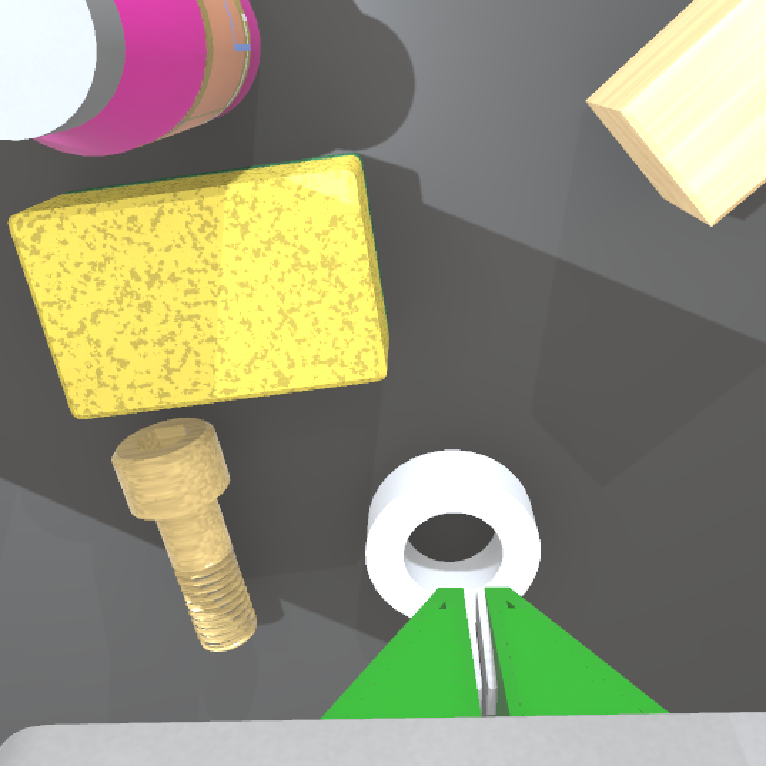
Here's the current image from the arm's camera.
- shift to point the gripper at the block at <752, 89>: Right 6.8 cm, up 7.7 cm
- the sponge at <208, 286> separation from fingertips: 11.0 cm
- fingertips to the block at <752, 89> along approach axis: 8.2 cm
- the bottle at <86, 67> vertical displacement from gripper boresight, wrist camera: Up 8.3 cm
- tool-frame planar end effector move to the spot at pixel <280, 295>: Left 4.3 cm, up 2.7 cm
